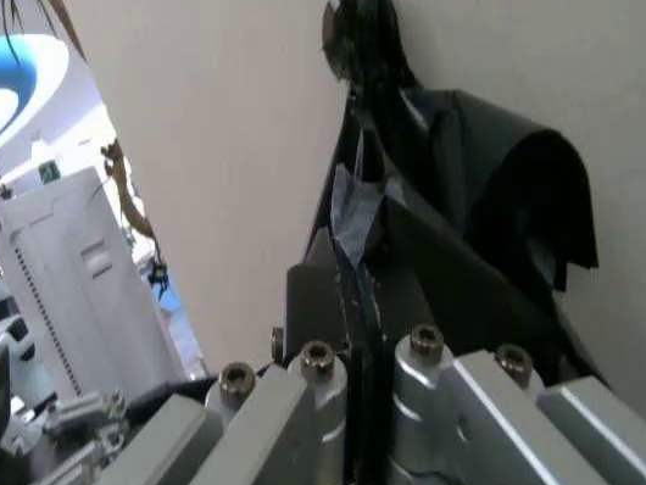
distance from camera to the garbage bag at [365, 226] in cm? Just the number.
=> 12.4
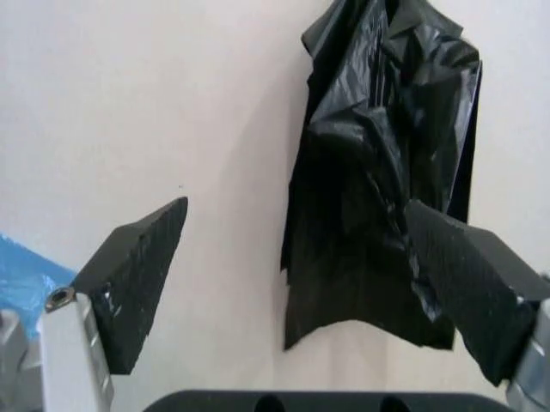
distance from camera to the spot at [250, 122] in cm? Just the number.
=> 44.1
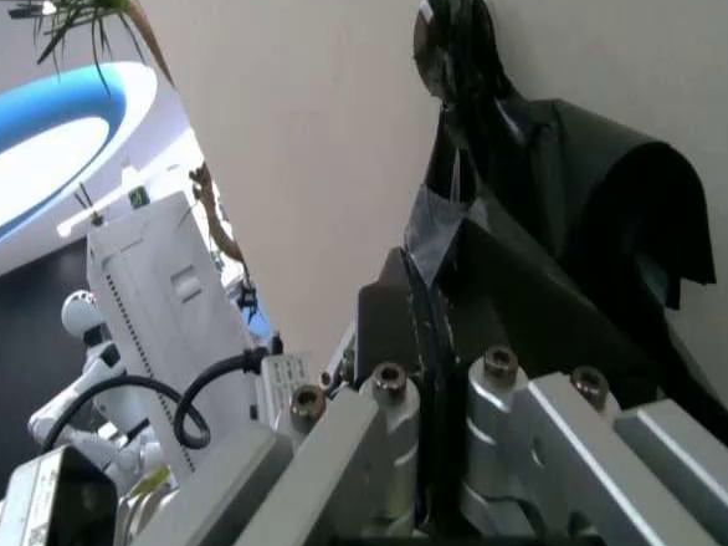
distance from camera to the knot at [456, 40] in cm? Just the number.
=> 26.8
